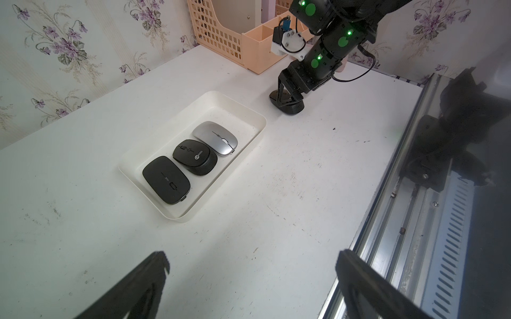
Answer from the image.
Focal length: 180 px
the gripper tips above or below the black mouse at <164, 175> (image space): Below.
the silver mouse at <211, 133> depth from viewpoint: 428 mm.
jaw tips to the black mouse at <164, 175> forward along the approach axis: 230 mm.
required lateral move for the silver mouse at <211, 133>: Left.
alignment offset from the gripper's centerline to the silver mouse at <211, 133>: 98 mm to the left, then 57 mm down.
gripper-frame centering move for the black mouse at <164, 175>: 171 mm to the left, then 97 mm down.
